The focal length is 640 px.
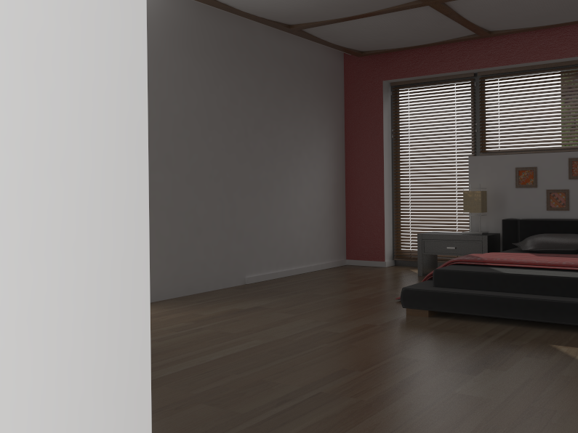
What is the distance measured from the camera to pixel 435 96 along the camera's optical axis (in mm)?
7086

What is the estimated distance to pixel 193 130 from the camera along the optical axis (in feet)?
17.8

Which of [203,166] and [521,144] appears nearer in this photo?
[203,166]

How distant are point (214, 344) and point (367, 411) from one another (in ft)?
4.35

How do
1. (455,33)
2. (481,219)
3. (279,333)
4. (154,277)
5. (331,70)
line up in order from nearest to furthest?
(279,333), (154,277), (455,33), (481,219), (331,70)

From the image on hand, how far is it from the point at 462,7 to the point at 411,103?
6.65 ft

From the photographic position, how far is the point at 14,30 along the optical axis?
0.48m

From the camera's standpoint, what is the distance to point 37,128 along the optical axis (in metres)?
0.49

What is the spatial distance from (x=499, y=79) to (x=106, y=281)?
22.1 ft

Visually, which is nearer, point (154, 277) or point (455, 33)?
point (154, 277)

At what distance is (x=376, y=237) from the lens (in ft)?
24.1

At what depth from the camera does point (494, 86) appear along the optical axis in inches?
265

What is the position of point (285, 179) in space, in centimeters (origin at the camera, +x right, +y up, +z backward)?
(-4, 37, -655)

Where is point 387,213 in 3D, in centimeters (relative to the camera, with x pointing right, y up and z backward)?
(112, 4, -736)

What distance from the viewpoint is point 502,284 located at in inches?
165

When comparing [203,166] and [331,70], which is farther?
[331,70]

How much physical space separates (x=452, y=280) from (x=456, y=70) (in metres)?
3.15

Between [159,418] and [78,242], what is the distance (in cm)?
206

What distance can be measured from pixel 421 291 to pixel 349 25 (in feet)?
8.75

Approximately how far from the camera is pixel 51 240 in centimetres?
51

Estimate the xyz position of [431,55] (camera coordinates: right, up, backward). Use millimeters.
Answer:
(1531, 1731, -6905)

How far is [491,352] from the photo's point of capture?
339 centimetres

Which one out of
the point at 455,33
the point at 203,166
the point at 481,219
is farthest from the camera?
the point at 481,219
